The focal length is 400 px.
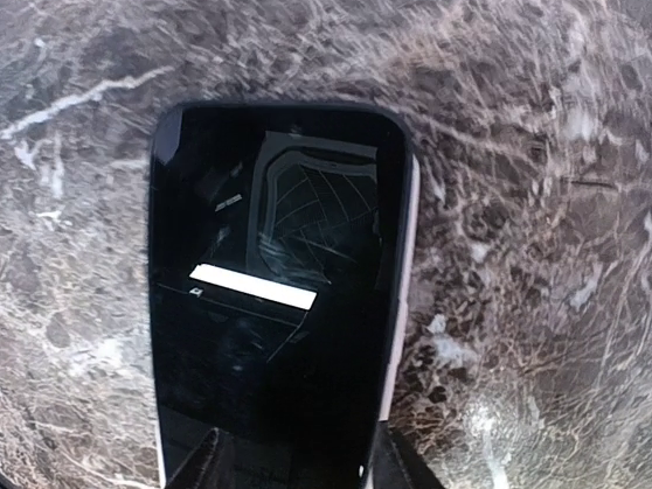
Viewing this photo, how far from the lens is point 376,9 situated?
0.11m

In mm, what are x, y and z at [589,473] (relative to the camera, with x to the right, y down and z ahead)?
(95, 81, 106)

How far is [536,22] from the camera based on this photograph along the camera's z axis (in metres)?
0.10

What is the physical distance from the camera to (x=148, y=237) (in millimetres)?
126

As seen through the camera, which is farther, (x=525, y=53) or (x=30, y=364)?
(x=30, y=364)

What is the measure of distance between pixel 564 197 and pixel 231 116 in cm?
10.2

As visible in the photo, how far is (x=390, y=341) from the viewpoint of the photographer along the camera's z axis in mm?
111

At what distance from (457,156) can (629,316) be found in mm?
77

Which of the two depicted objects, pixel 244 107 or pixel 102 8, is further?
pixel 102 8

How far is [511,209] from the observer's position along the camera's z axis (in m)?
0.11

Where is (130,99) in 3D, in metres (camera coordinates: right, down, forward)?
(-0.072, -0.054, 0.130)

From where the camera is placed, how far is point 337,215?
109mm

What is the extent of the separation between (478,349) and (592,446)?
0.06 metres

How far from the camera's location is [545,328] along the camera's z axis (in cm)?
10.8

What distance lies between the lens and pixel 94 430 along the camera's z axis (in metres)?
0.14

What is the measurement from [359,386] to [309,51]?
0.341 feet

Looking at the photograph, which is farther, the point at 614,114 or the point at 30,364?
the point at 30,364

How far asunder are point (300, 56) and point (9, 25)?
173 millimetres

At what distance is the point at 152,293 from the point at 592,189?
146mm

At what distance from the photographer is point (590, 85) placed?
101mm

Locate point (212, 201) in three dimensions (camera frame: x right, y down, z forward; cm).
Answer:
(-3.4, -1.3, 11.6)
